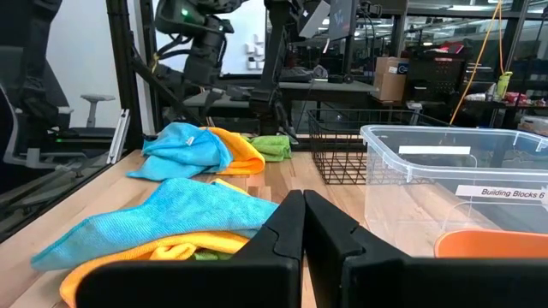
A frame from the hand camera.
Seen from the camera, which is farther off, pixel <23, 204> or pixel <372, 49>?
pixel <372, 49>

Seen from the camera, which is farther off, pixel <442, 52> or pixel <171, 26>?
pixel <442, 52>

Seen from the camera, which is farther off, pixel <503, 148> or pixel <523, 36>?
pixel <523, 36>

